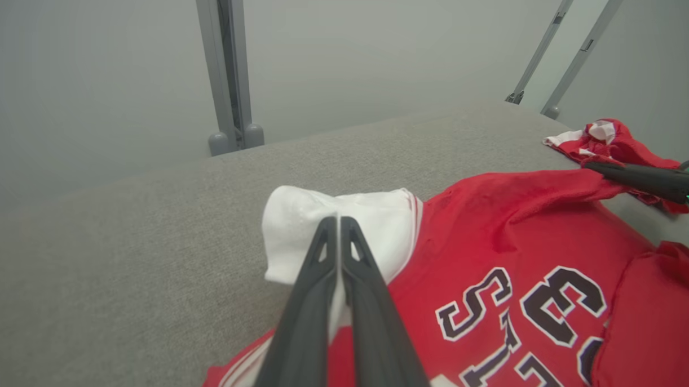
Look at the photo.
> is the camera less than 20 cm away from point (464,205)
no
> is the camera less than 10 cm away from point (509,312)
no
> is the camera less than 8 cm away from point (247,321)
no
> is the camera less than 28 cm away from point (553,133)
no
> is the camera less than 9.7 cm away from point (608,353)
no
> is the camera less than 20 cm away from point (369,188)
no
